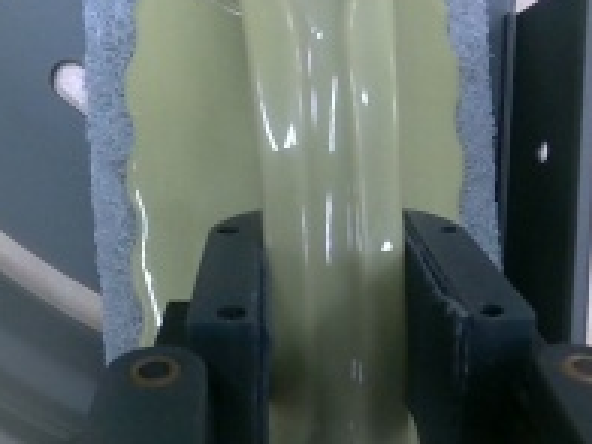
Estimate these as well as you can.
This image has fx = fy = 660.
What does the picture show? A black gripper is closed around the glossy yellow-green handle of a scrubber with a rough blue-gray pad.
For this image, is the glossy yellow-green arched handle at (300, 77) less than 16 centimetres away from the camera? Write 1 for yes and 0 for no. 1
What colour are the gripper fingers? Black
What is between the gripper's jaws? A glossy yellow-green handle
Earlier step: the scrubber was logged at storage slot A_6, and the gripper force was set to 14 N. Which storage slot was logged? The scrubber was logged at storage slot A_6.
